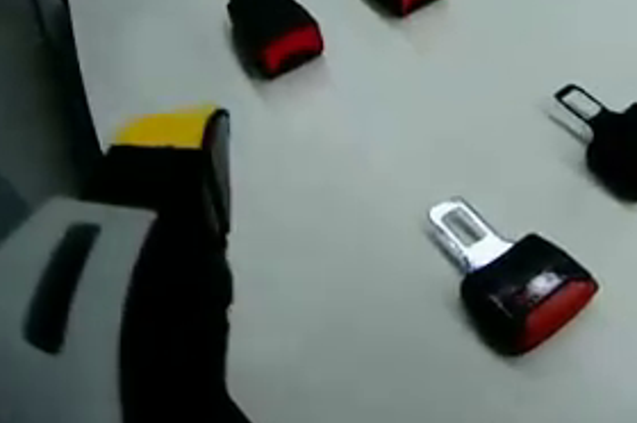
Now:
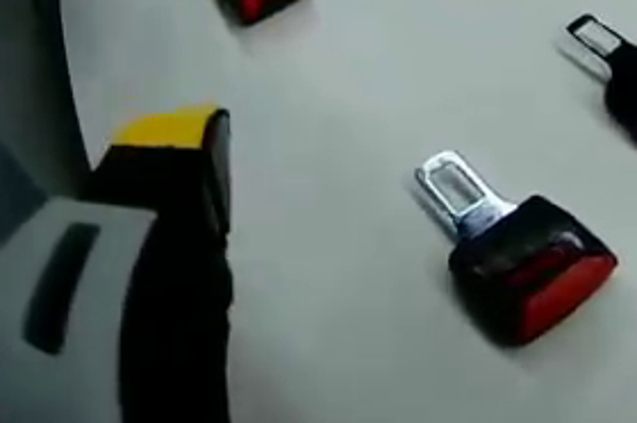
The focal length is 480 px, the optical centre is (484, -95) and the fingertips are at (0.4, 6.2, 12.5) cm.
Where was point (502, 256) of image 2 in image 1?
[505, 282]
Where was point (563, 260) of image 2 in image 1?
[555, 285]
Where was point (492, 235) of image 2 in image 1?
[495, 266]
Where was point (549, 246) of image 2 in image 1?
[544, 274]
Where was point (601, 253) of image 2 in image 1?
[586, 279]
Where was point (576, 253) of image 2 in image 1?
[566, 279]
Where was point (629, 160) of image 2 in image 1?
[606, 208]
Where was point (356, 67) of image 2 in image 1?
[369, 123]
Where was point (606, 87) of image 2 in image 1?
[587, 147]
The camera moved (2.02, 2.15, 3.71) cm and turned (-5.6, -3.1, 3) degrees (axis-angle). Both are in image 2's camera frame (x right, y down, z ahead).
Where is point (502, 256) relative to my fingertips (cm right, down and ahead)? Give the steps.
Same point in image 1: (505, 282)
Lens distortion: too large to triangulate
Depth by eye ~ 13.5 cm
Right of the camera ~ 0.6 cm
Down from the camera ~ 12.3 cm
From the fingertips = (right, down, depth) - fingertips = (0.6, 12.3, 13.5) - (0.4, 6.2, 12.5) = (0.2, 6.1, 1.0) cm
Between the fingers? no
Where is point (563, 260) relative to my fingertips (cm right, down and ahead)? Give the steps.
Same point in image 1: (555, 285)
Lens distortion: too large to triangulate
Depth by eye ~ 13.1 cm
Right of the camera ~ 2.7 cm
Down from the camera ~ 12.3 cm
From the fingertips = (right, down, depth) - fingertips = (2.7, 12.3, 13.1) - (0.4, 6.2, 12.5) = (2.3, 6.1, 0.6) cm
Between the fingers? no
